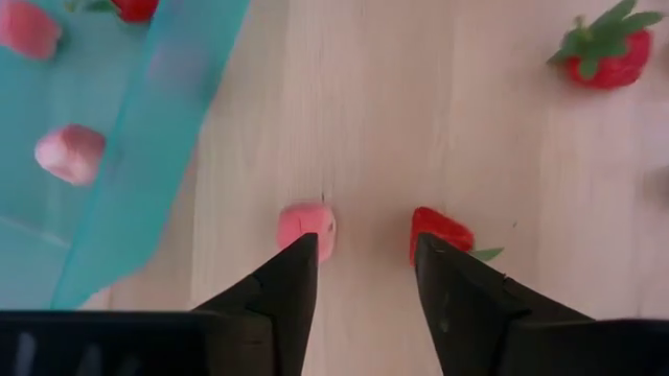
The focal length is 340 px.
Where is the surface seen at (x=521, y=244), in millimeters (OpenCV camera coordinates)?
(98, 29, 179)

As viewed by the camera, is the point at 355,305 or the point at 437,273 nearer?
the point at 437,273

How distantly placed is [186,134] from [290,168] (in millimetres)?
58

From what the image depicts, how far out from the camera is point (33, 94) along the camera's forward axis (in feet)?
0.682

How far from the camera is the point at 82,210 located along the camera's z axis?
201 millimetres

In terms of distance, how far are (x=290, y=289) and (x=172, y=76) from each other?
12.6 cm

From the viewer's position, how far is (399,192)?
0.611 feet

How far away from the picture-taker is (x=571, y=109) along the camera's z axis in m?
0.180

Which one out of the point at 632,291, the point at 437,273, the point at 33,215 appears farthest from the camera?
the point at 33,215

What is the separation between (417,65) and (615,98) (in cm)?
10.6

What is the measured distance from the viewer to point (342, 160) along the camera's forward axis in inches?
7.47

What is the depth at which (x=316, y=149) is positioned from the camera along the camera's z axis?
0.627 ft

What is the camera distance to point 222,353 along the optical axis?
38 millimetres

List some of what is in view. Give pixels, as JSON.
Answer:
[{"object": "pale pink berry", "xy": [305, 227]}, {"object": "red strawberry", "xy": [439, 230]}]

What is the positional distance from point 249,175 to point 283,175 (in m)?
0.020

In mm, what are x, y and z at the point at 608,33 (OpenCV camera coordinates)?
(125, -73, 155)

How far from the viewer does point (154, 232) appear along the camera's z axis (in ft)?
0.611

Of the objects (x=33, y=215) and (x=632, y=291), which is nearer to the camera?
(x=632, y=291)
